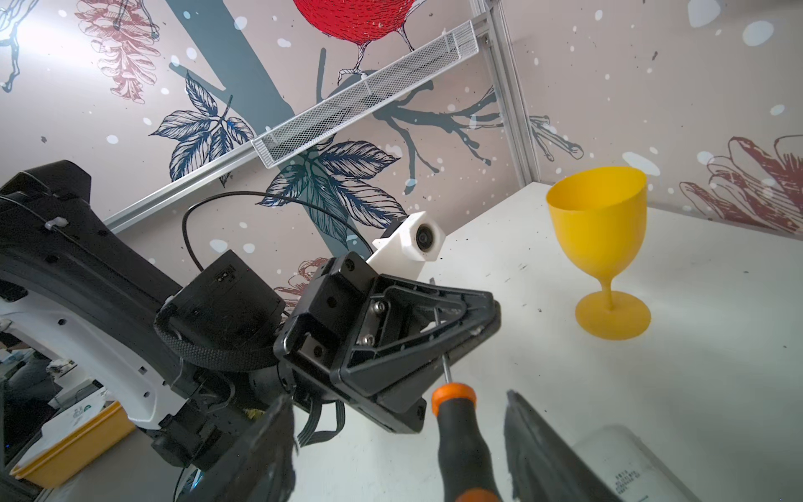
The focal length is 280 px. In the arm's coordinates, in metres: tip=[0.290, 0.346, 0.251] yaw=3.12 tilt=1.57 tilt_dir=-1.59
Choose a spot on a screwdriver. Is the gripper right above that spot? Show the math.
Screwdriver: pixel (460, 434)
Spot straight below the gripper: below the image
Gap right in the image ≈ 0.016 m
Gap up in the image ≈ -0.002 m
Image right, in the arm's axes = (cos(yaw), sin(yaw)) = (cos(3.12), sin(3.12)) = (-1.000, 0.022)
Image up, in the arm's axes = (-sin(yaw), cos(yaw)) = (-0.022, -1.000)
Move = gap right × image right + gap up × image up = 0.016 × (-1.000, 0.022) + (-0.002) × (-0.022, -1.000) = (-0.016, 0.002) m
Target = tip + move = (0.290, 0.346) + (-0.016, 0.002) = (0.274, 0.348) m
Length of the move = √((-0.016)² + 0.002²) = 0.016 m
Lined up (within 0.02 m)? 0.016 < 0.02, so yes
